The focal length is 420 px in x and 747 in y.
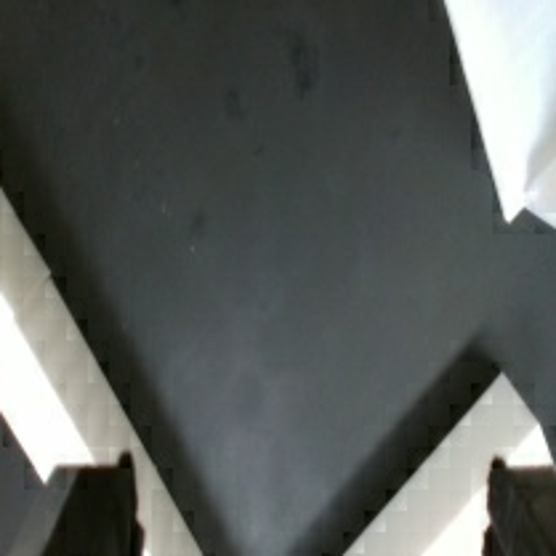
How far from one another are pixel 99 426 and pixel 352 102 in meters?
0.136

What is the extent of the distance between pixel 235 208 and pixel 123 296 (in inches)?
2.20

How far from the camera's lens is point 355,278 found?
0.195 m

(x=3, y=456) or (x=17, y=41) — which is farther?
(x=3, y=456)

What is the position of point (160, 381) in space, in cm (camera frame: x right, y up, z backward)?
(-5.5, -2.8, -20.0)

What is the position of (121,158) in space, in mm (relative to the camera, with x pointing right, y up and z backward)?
(-68, 29, -182)

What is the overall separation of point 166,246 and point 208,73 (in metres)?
0.047

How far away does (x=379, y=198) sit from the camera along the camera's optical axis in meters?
0.189

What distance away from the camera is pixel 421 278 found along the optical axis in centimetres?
19.6

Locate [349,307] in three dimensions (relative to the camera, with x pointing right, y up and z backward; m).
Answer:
(0.034, -0.008, -0.197)

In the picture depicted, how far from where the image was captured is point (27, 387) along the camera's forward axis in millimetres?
170

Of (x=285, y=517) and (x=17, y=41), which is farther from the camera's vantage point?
(x=285, y=517)

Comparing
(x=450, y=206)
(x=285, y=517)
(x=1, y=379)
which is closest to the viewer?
(x=1, y=379)

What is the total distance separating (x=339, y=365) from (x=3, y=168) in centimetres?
15.6

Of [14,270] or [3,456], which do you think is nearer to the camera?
[14,270]

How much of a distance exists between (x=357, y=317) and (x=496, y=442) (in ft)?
0.223

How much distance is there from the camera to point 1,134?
179 millimetres

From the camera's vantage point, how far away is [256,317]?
0.645 ft

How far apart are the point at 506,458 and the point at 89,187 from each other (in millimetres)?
192

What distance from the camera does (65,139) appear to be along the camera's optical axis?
0.591ft

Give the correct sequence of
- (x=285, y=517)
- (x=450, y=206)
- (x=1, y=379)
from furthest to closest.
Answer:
1. (x=285, y=517)
2. (x=450, y=206)
3. (x=1, y=379)

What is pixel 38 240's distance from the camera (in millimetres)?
187

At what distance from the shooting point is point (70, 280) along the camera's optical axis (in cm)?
19.1
